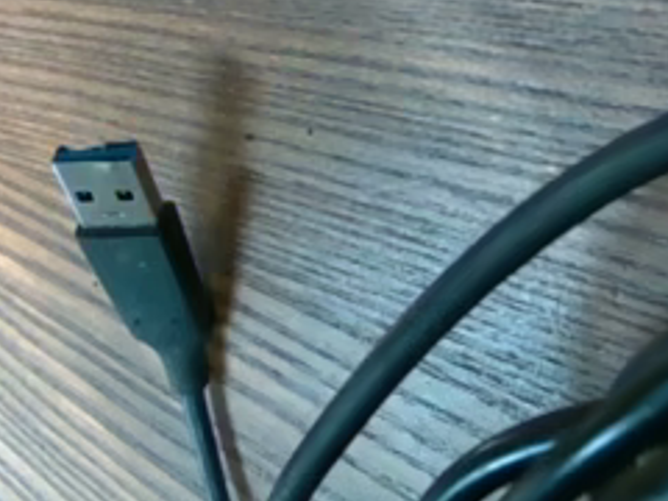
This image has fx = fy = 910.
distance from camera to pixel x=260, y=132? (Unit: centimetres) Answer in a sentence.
From the lens, pixel x=260, y=132 is about 12.6 centimetres away.
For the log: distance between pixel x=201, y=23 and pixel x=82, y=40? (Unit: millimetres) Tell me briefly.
Straight-line distance, pixel x=201, y=23 to pixel x=82, y=40: 33 millimetres.
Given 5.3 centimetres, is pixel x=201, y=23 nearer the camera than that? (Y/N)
N
